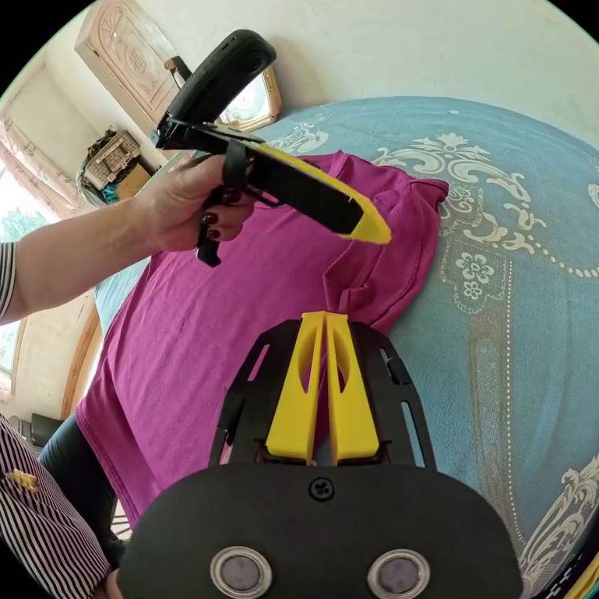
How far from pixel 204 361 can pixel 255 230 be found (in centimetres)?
21.6

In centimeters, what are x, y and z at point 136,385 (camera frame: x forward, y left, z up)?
(30.4, 28.7, -13.9)

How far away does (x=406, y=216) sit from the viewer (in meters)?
0.213

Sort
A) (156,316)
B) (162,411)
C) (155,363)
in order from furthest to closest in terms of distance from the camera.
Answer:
(156,316) → (155,363) → (162,411)

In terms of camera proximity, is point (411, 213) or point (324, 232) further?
point (324, 232)

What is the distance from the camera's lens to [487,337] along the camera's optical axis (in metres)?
0.142

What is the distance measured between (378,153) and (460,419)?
41.6cm

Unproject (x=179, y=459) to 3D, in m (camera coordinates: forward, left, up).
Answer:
(0.205, 0.157, -0.192)

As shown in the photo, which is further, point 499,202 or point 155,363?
point 155,363

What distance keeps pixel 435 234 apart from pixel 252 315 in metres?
0.229

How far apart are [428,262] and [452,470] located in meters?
0.187

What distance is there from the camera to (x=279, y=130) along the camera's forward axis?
2.038 ft

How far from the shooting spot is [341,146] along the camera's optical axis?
399mm

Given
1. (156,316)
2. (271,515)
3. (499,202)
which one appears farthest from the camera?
(156,316)

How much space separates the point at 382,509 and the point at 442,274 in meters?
0.211

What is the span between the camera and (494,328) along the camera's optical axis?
14.2 centimetres

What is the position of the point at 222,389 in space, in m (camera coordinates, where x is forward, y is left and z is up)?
(0.230, 0.090, -0.101)

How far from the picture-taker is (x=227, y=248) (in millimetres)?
364

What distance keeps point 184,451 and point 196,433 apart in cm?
3.4

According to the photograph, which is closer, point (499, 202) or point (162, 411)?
point (499, 202)

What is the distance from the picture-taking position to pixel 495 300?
5.97 inches

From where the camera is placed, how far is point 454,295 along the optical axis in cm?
17.3

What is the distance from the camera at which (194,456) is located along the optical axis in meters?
0.201
